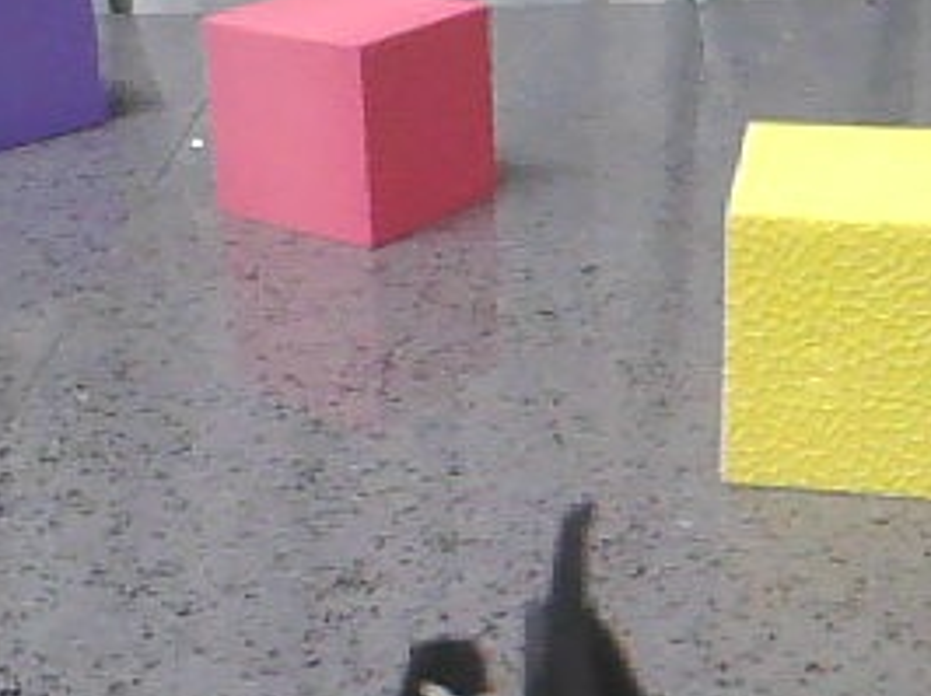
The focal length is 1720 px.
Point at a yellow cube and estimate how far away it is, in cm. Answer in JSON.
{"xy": [887, 309], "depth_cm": 33.2}
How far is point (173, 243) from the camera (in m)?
0.500
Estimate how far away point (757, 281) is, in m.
0.336
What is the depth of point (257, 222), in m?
0.513
